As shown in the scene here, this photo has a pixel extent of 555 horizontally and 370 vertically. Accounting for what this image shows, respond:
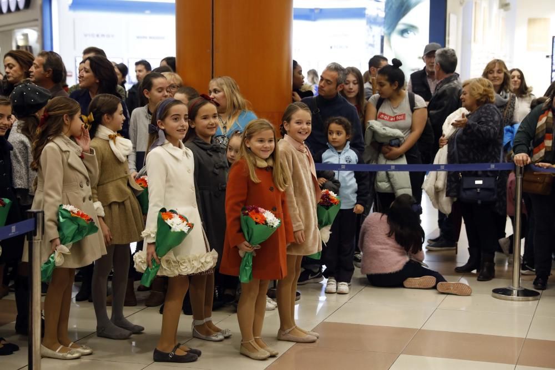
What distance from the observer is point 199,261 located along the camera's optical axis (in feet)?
14.5

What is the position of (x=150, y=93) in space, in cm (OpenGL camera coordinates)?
(-101, 73, -608)

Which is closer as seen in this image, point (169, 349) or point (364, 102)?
point (169, 349)

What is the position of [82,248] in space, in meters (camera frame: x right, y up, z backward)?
(-1.13, -0.37, -4.45)

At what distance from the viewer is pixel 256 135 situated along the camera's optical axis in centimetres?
444

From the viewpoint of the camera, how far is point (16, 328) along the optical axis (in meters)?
5.09

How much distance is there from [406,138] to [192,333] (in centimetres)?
307

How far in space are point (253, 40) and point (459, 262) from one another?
313 cm

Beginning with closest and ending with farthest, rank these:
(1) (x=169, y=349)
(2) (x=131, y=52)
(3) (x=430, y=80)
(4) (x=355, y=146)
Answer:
(1) (x=169, y=349) < (4) (x=355, y=146) < (3) (x=430, y=80) < (2) (x=131, y=52)

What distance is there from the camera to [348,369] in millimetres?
4371

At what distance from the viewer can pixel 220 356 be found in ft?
15.0

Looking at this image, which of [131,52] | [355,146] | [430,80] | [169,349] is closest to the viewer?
[169,349]

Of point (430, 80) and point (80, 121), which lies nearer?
point (80, 121)

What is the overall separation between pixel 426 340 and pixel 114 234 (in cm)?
213

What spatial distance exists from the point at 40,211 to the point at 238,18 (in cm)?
307

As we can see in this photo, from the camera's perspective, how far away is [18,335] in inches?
199

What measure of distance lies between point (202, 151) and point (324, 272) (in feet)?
6.97

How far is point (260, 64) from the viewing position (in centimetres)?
641

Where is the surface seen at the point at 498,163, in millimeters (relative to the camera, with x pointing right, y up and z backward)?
(1840, 181, -6371)

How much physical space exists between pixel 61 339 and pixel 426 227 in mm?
6381

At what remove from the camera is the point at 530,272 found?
7105mm

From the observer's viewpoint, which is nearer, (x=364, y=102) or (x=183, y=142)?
(x=183, y=142)

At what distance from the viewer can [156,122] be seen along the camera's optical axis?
186 inches
